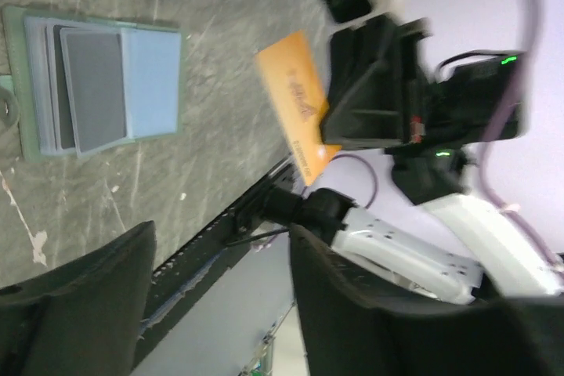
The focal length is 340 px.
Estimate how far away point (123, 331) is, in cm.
10.7
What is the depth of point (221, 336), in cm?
65.3
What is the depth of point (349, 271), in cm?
9.2
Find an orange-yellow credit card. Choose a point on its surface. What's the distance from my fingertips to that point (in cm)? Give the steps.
Where the fingertips would meet: pixel (220, 229), depth ≈ 14.9 cm
Orange-yellow credit card: pixel (290, 74), depth ≈ 20.1 cm
Forward = object depth − fingertip depth = 20.1 − 14.9 = 5.2 cm
Right of the fingertips ≈ 3.9 cm
Down from the fingertips ≈ -8.6 cm
Distance = √(forward² + right² + down²) = √(5.2² + 3.9² + (-8.6)²) = 10.8 cm
